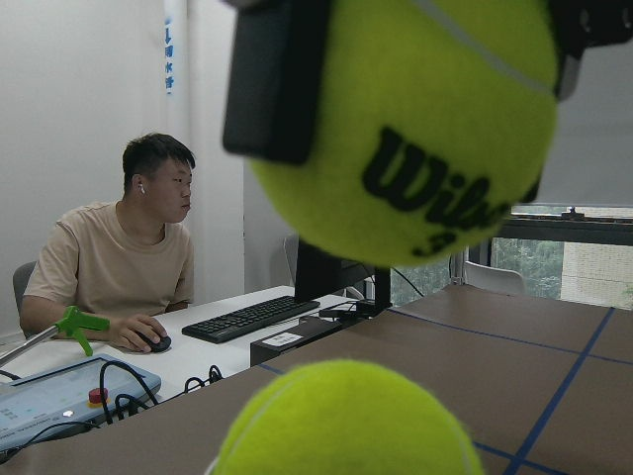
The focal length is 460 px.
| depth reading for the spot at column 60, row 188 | 6.8 feet |
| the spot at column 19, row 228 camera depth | 6.4 feet |
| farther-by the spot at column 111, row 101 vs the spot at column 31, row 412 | 4.9 feet |
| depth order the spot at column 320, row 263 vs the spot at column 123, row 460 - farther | the spot at column 320, row 263 |
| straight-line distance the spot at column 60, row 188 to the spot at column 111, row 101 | 1.6 feet |
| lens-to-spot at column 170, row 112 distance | 7.7 feet |
